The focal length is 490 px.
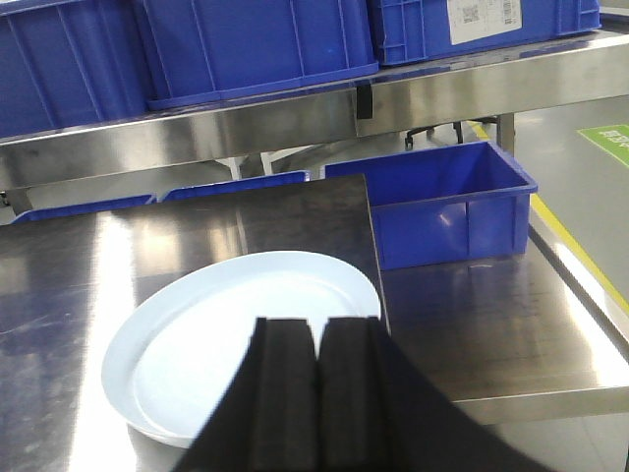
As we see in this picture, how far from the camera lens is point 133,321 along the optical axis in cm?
35.7

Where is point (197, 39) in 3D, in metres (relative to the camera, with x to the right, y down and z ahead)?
(-0.162, -0.245, 0.673)

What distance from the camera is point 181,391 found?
11.96 inches

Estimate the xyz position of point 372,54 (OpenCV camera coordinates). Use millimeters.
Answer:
(80, -229, 685)

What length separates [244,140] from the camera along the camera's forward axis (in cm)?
61.0

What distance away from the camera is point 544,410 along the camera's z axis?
2.559ft

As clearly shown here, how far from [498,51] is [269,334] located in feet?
2.127

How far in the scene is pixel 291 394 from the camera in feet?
0.288

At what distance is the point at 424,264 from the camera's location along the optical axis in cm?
122.6

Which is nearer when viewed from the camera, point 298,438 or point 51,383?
point 298,438

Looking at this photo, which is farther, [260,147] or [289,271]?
[260,147]

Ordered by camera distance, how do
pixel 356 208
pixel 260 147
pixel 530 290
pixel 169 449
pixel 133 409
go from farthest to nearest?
pixel 530 290, pixel 260 147, pixel 356 208, pixel 133 409, pixel 169 449

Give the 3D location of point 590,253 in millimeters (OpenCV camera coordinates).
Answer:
(1007, 127, 1810)

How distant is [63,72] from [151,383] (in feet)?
1.502

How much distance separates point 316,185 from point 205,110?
169mm

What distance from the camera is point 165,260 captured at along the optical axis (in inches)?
19.07

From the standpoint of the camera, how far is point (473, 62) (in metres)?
0.596

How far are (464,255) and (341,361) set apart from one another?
1168mm

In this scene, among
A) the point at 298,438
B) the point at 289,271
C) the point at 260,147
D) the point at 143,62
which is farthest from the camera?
the point at 143,62

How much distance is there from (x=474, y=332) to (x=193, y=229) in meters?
0.647

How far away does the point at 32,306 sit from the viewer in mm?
436

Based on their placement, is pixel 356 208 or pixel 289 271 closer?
pixel 289 271

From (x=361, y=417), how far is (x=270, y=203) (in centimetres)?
49.7
